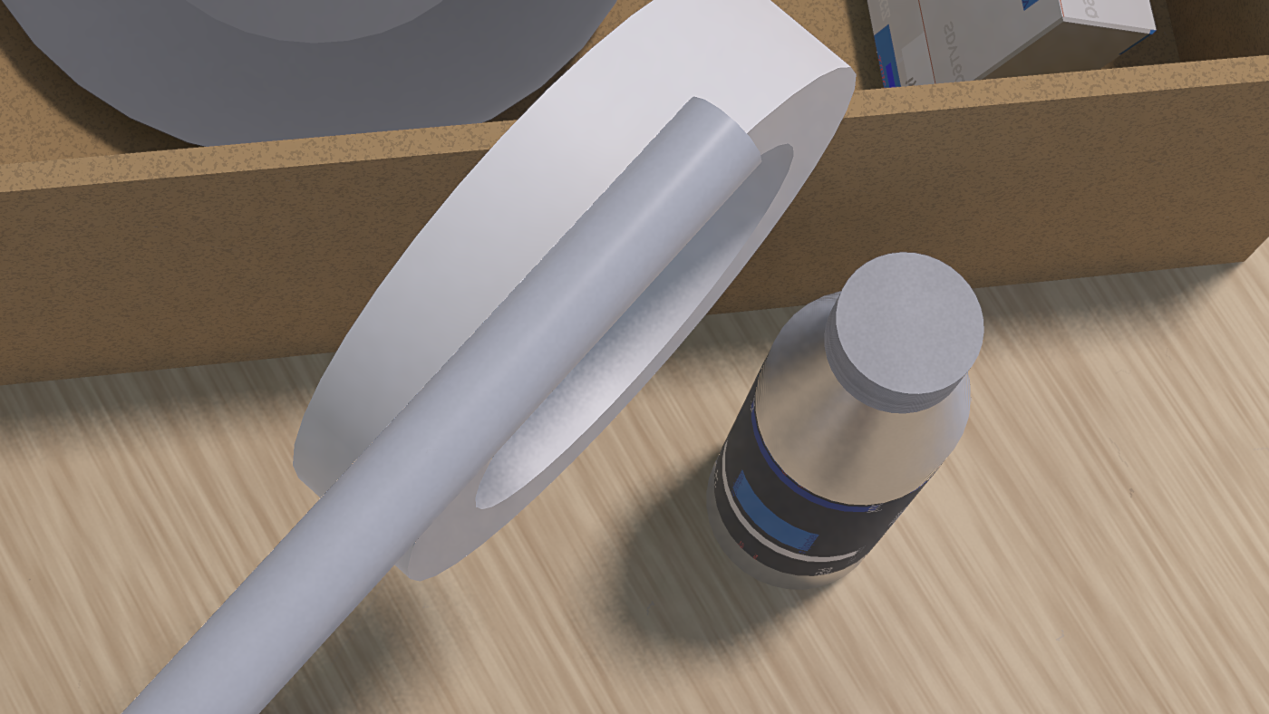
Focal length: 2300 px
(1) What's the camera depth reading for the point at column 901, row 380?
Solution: That's 45.5 centimeters.
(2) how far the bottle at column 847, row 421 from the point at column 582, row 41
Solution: About 16.9 centimeters, straight-line.
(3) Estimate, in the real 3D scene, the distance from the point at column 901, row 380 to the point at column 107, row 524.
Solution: Around 21.8 centimeters.
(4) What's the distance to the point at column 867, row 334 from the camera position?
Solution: It's 45.7 centimeters away.
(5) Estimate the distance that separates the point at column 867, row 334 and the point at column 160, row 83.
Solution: Around 22.3 centimeters.
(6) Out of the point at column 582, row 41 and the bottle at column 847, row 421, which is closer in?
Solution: The bottle at column 847, row 421 is closest.
